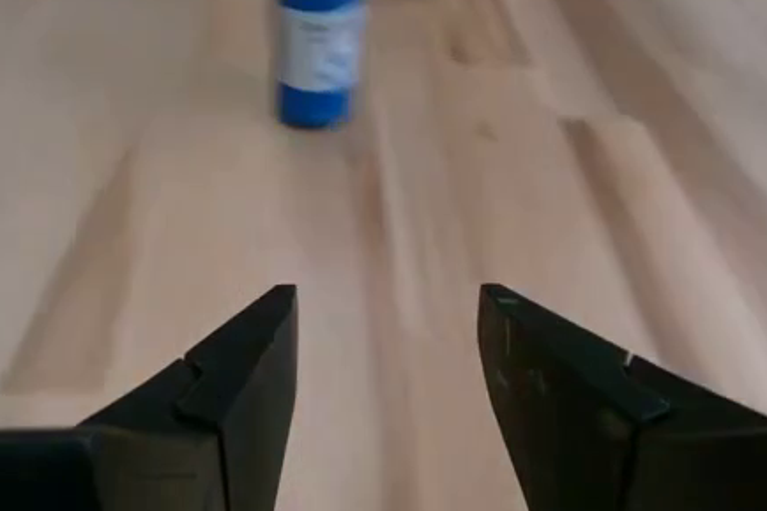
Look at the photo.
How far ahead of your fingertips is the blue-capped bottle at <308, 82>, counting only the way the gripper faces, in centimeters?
The remaining forward travel before the fingers are even with the blue-capped bottle at <308, 82> is 14.1 centimeters.

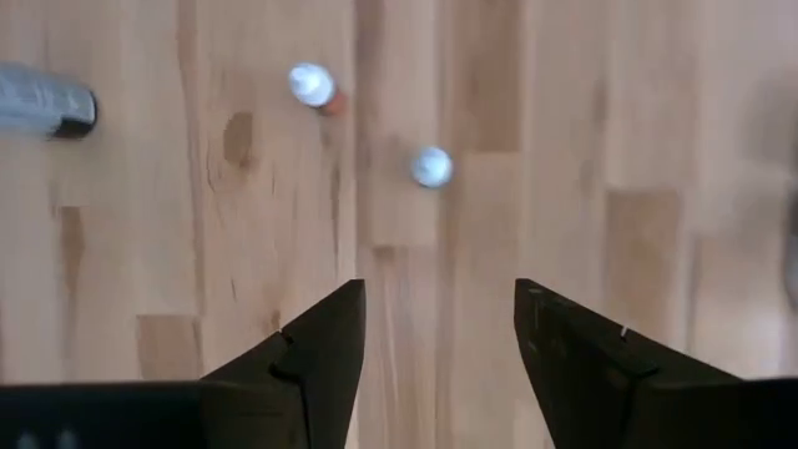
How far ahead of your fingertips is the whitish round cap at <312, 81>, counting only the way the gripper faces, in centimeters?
The remaining forward travel before the fingers are even with the whitish round cap at <312, 81> is 9.0 centimeters.

